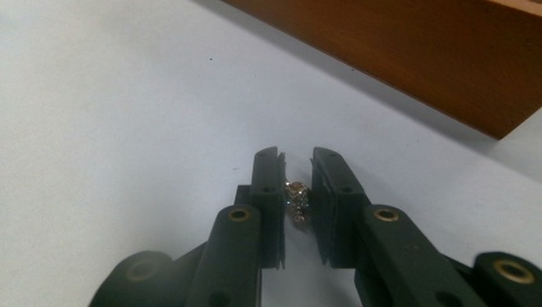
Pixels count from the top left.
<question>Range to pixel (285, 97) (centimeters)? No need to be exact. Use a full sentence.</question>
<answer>The camera is separated from pixel (285, 97) by 14 centimeters.</answer>
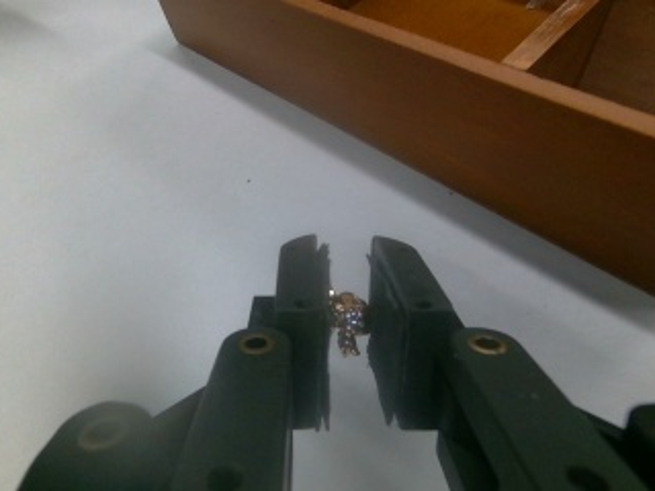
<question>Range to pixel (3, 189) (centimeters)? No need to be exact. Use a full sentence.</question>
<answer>The camera is separated from pixel (3, 189) by 20 centimeters.</answer>
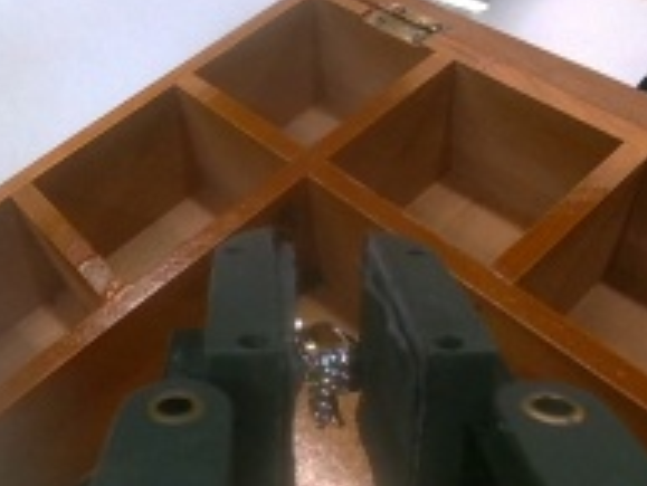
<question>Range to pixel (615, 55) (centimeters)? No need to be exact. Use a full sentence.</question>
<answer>The camera is separated from pixel (615, 55) by 29 centimeters.</answer>
